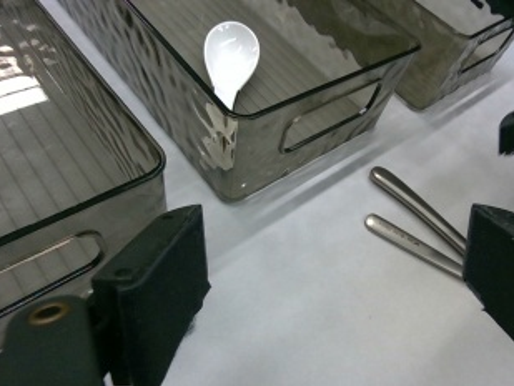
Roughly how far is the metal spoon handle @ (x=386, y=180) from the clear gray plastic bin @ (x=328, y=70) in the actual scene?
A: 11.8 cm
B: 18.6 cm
A: 11.8 cm
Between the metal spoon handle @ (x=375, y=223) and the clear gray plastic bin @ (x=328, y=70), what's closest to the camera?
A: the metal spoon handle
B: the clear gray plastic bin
A: the metal spoon handle
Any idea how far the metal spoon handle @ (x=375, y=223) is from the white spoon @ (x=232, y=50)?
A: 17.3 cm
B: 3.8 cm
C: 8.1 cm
A: 17.3 cm
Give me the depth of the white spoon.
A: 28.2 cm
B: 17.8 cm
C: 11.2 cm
A: 28.2 cm
